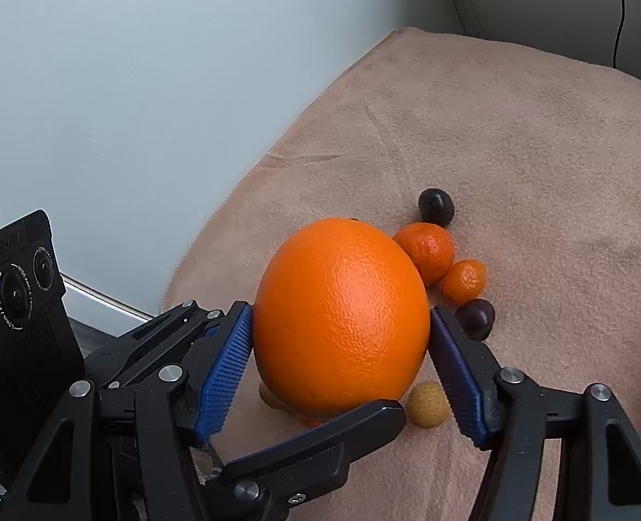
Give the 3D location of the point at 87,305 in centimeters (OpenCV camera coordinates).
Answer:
(-25.6, 5.7, 29.5)

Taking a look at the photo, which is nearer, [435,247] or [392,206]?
[435,247]

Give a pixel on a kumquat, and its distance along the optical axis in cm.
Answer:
(464, 281), 17.1 cm

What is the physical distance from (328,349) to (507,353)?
0.12 m

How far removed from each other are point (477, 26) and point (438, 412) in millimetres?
520

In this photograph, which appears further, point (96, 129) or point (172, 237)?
point (172, 237)

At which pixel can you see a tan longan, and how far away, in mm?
(428, 404), 147 mm

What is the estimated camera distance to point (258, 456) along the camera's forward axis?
7.6 centimetres

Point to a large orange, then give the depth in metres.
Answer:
[341, 315], 0.093 metres

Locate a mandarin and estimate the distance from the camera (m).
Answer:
(425, 251), 0.178 m

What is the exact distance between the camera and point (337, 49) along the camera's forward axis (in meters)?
0.32

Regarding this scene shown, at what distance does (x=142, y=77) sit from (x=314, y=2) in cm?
19.5

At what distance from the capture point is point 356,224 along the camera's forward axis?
4.46 inches

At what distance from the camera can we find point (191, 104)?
0.878 feet

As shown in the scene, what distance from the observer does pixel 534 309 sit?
0.15 m

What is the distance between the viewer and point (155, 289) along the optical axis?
1.144 feet

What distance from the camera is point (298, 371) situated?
0.313 feet

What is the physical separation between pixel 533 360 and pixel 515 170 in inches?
5.01

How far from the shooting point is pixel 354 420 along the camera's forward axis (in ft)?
0.27

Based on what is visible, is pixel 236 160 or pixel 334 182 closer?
pixel 334 182

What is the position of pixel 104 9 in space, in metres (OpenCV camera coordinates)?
(-0.187, -0.201, 0.169)
